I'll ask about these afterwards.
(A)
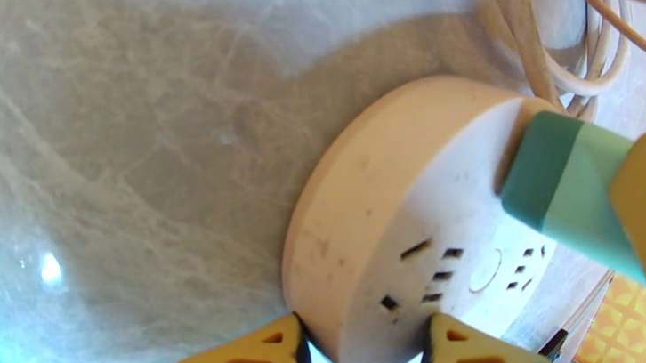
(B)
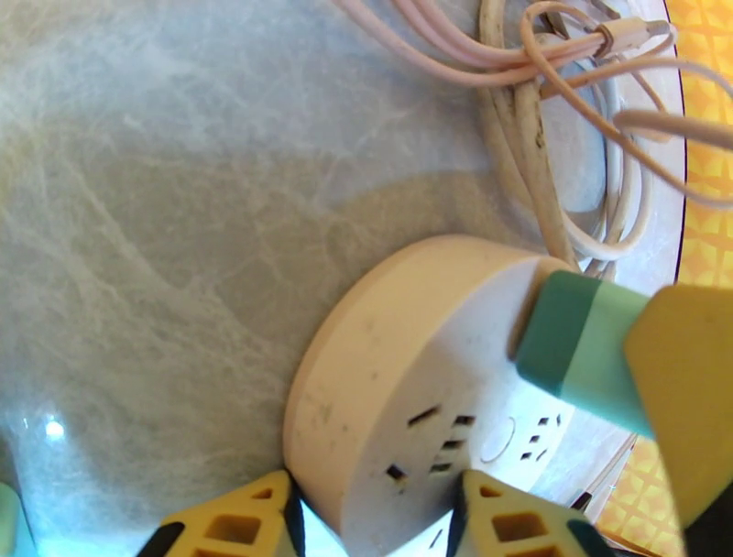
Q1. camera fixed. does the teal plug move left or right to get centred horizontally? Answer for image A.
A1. left

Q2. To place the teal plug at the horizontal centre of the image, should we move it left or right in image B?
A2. left

